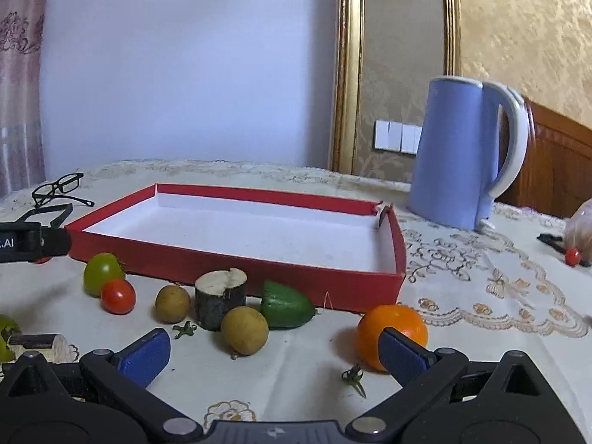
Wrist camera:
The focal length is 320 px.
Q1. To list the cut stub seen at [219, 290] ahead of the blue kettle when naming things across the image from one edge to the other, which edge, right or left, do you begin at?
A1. left

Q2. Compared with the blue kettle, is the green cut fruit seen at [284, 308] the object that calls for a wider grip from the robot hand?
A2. no

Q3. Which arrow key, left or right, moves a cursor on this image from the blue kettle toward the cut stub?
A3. left

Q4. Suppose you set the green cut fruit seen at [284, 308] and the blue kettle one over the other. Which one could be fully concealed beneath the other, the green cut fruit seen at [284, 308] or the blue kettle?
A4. the green cut fruit

